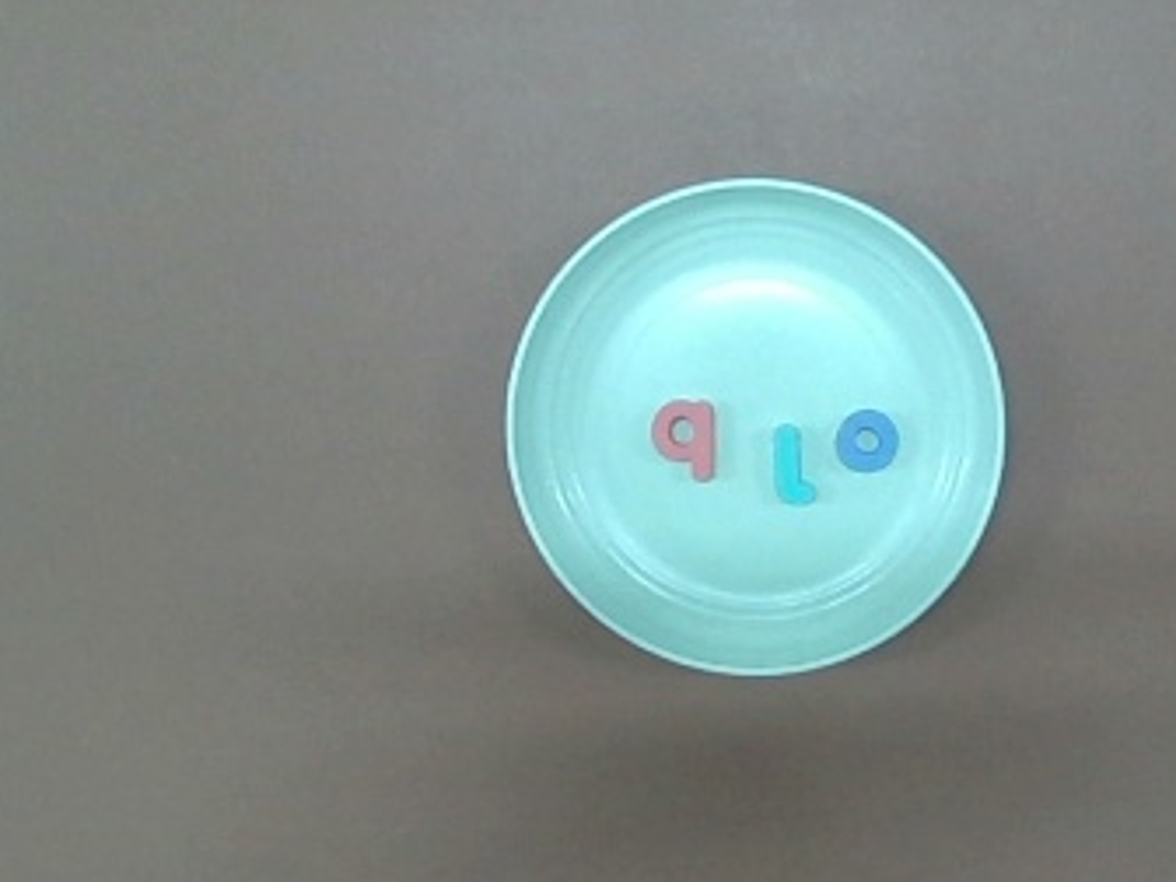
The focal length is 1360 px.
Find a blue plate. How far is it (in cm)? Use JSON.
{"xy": [754, 421], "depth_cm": 55.4}
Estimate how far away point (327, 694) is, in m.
0.58
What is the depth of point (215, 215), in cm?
55.3
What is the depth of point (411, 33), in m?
0.54
